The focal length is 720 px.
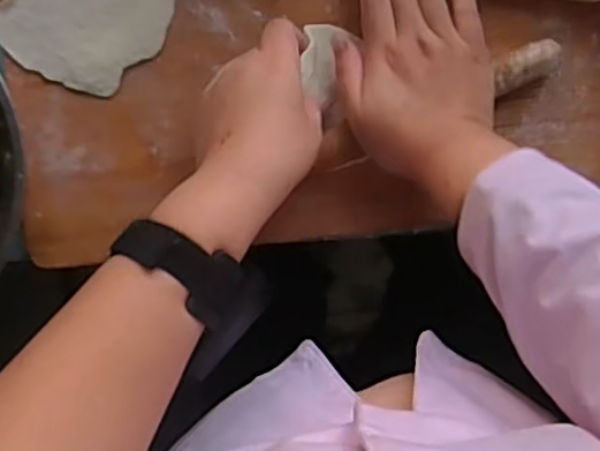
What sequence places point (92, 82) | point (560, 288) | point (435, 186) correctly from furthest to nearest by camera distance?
point (92, 82), point (435, 186), point (560, 288)

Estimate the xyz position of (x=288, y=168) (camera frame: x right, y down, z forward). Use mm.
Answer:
(-7, -33, 409)

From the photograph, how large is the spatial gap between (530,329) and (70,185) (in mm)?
319

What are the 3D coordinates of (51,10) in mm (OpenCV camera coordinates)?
(-173, -149, 483)

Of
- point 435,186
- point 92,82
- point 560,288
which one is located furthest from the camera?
point 92,82

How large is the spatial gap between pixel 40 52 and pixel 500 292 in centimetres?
33.8

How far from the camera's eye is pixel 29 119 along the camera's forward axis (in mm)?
499

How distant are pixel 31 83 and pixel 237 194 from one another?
0.680 feet

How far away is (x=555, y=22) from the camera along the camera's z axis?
1.668 ft

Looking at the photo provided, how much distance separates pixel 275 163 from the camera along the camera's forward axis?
39.9 cm

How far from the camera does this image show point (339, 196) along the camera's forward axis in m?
0.516

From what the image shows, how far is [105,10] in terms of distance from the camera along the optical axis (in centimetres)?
48.6

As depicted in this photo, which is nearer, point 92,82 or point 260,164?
point 260,164

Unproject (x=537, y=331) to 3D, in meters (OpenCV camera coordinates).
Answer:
(0.123, 0.053, 0.387)

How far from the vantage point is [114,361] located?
33.9 centimetres

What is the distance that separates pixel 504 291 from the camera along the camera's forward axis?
40.3 cm

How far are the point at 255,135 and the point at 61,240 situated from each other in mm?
196

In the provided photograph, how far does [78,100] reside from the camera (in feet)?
1.638

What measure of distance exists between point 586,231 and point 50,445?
0.272m

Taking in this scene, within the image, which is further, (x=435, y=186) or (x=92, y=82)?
(x=92, y=82)

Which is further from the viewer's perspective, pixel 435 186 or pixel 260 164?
pixel 435 186

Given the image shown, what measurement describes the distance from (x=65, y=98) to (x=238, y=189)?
189mm

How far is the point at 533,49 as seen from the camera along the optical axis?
492mm
